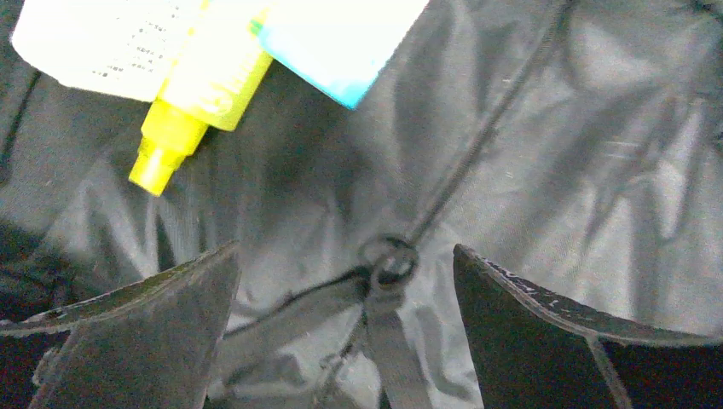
| the spot at (x=391, y=222) depth | 19 centimeters |
| the spot at (x=587, y=114) depth (from camera) | 19 centimeters |
| Euclidean the spot at (x=316, y=308)–the spot at (x=422, y=250) | 7 centimeters |
| depth reading for the spot at (x=477, y=190) | 20 centimeters |
